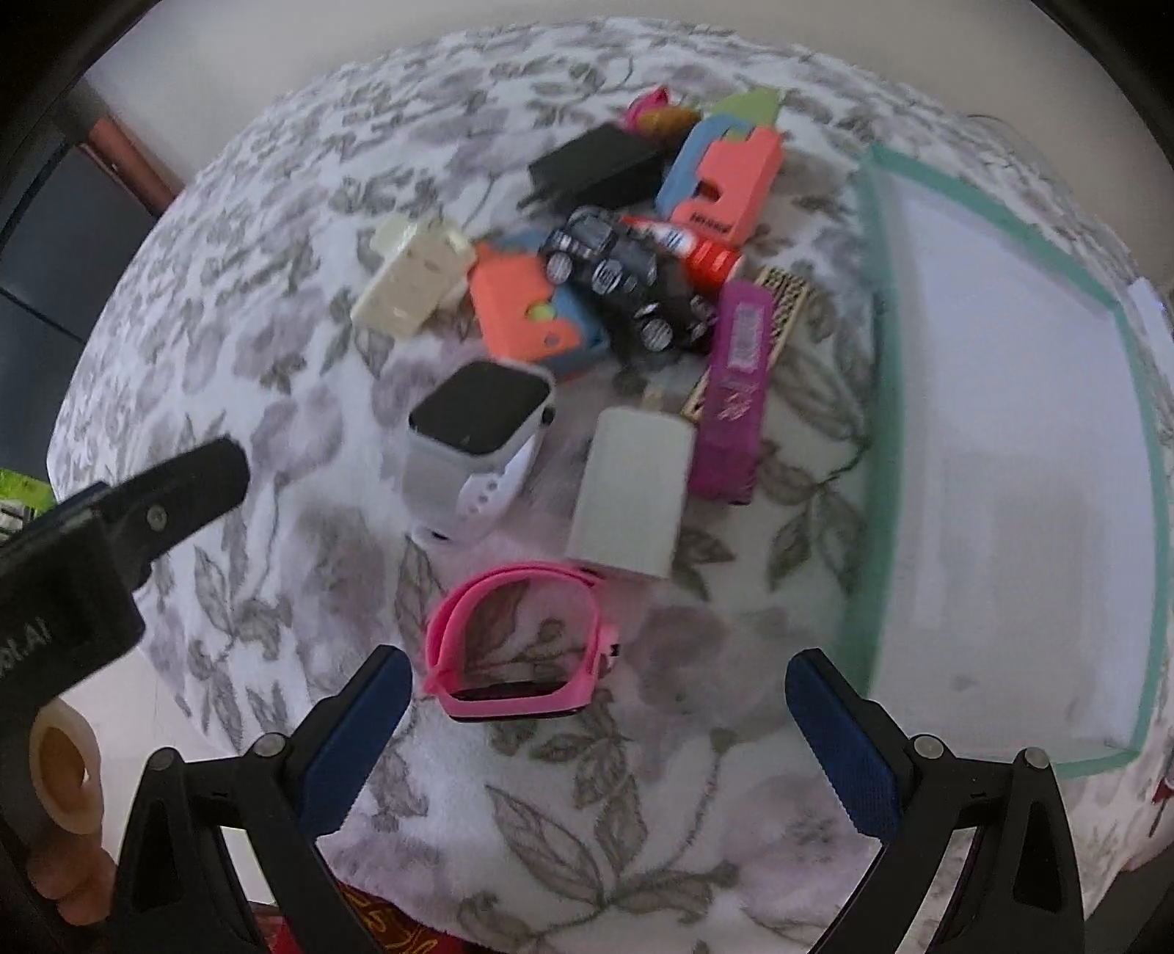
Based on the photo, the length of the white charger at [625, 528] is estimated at 43 mm.
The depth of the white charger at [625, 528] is 112 mm.
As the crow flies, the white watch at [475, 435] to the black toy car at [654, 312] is 74 mm.
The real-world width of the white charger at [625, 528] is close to 27 mm.
